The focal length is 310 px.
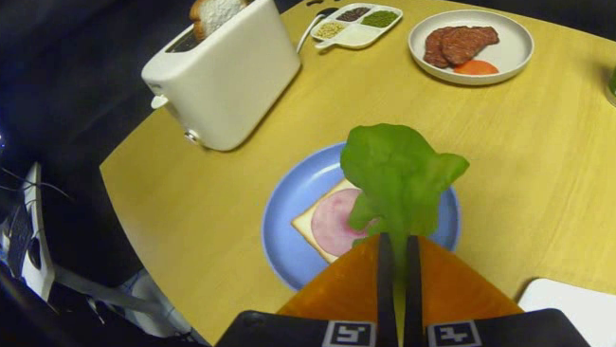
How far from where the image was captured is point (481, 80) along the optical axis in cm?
34.3

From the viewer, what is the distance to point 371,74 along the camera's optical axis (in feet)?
1.46

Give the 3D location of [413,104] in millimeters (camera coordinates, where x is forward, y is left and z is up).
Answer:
(384, -138, 104)

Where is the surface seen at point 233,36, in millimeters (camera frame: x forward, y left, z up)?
(355, 106, 189)

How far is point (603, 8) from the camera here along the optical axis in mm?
287

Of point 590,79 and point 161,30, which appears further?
point 161,30

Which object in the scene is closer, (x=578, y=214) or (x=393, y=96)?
(x=578, y=214)

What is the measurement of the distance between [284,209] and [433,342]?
276 mm

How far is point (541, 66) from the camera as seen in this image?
1.098ft

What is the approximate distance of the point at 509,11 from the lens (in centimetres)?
45.5

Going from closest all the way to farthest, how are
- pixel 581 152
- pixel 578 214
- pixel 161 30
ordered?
pixel 578 214
pixel 581 152
pixel 161 30

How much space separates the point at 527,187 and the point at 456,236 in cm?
10.9

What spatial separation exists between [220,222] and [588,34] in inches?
27.46

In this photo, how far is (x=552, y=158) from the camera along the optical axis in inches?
10.52

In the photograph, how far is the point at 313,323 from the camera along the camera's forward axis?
0.08m

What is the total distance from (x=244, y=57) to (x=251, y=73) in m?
0.03

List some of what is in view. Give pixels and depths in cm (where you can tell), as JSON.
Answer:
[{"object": "divided seasoning dish", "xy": [357, 27], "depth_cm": 51.2}, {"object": "white plate", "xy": [510, 45], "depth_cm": 37.1}, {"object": "white toaster", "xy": [226, 74], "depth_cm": 37.2}, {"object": "blue plate", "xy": [282, 220], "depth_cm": 32.8}, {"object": "white tray", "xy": [585, 316], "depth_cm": 17.0}, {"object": "leafy greens", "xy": [398, 173]}]

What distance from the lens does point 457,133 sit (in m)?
0.34
